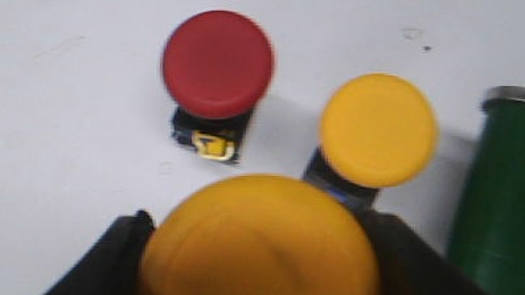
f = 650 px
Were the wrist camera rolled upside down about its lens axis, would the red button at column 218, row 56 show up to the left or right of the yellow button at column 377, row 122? Right
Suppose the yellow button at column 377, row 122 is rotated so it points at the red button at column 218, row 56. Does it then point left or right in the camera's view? Left
